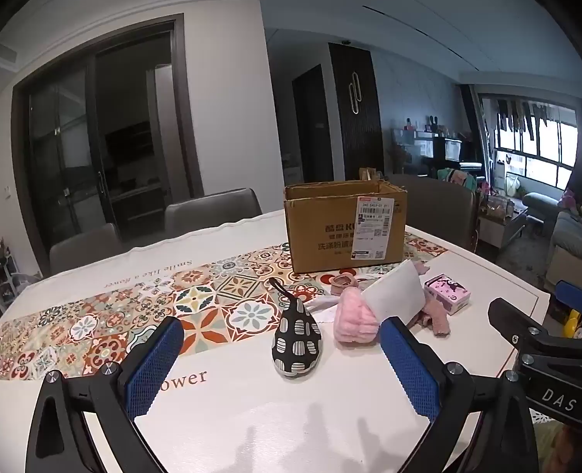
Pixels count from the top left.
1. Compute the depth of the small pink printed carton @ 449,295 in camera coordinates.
About 29.9 centimeters
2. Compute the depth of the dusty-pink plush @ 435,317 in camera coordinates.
About 26.7 centimeters
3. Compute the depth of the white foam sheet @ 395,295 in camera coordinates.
About 26.5 centimeters
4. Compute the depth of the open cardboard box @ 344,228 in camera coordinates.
About 42.5 centimeters
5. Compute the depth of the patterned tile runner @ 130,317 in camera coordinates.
About 36.6 centimeters
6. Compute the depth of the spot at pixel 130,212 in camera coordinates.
About 288.2 centimeters
